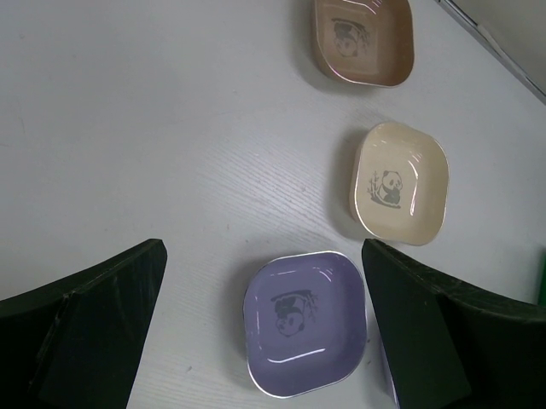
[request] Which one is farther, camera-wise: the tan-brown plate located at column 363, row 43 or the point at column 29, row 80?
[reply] tan-brown plate located at column 363, row 43
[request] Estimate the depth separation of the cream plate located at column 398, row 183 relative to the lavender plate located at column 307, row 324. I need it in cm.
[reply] 6.2
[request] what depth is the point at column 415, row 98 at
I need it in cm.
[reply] 46.2
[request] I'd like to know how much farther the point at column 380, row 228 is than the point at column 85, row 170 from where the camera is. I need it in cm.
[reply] 12.6
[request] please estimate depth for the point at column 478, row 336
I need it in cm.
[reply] 6.8
